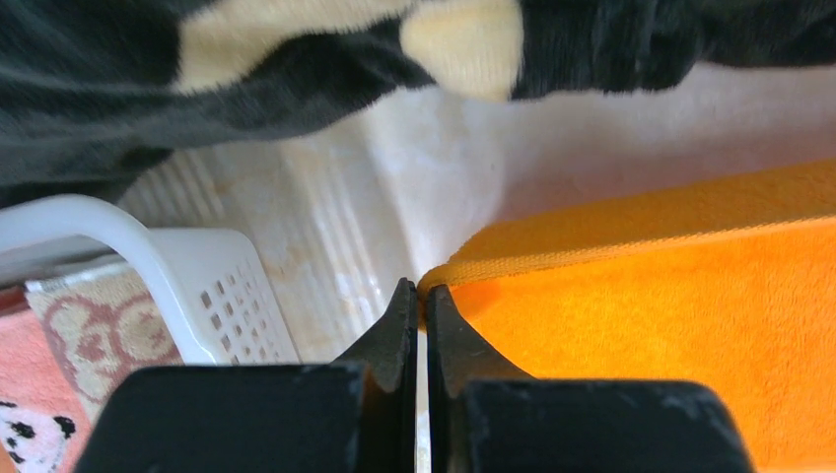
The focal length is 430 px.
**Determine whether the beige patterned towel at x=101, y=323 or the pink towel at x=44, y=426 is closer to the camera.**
beige patterned towel

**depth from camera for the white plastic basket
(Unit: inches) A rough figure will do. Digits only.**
7

